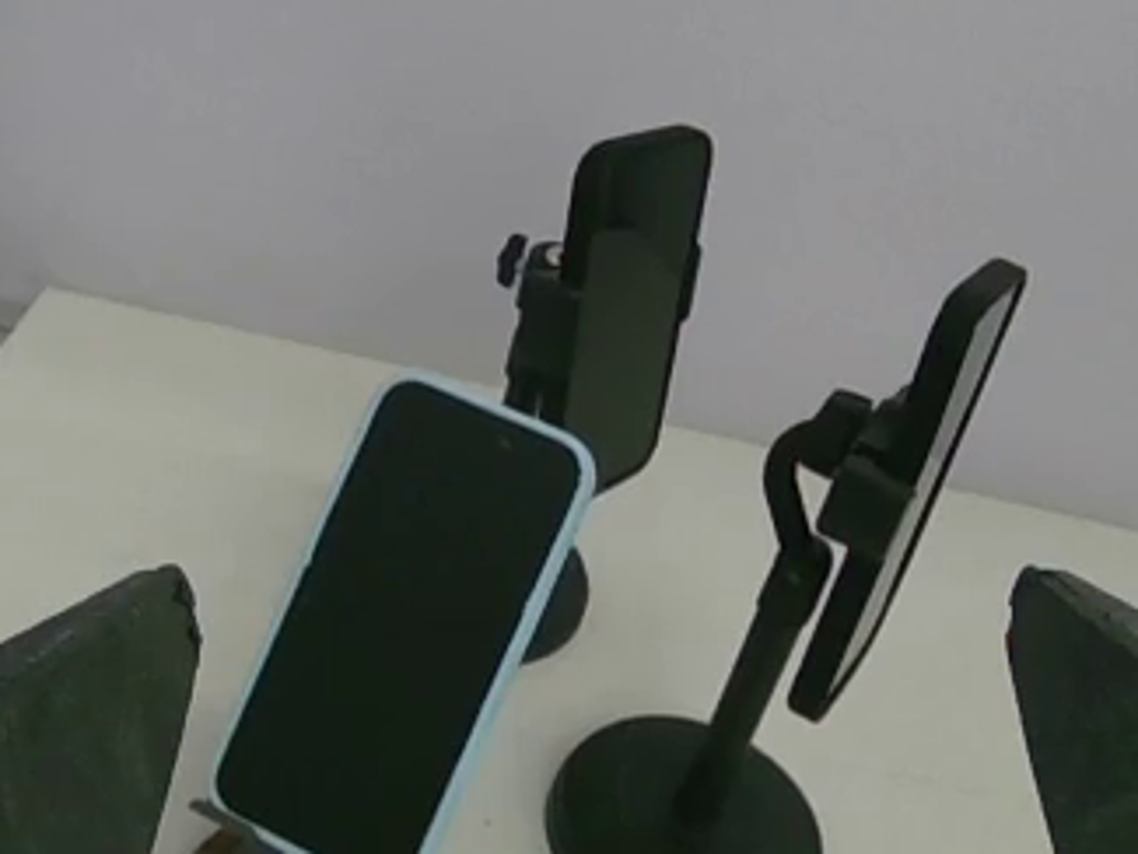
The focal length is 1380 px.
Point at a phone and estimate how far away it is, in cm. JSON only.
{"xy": [446, 533], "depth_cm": 41.6}
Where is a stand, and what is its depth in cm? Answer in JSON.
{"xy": [681, 831], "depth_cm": 52.6}
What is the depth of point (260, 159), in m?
0.723
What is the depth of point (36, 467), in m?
0.634
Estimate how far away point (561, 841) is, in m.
0.524
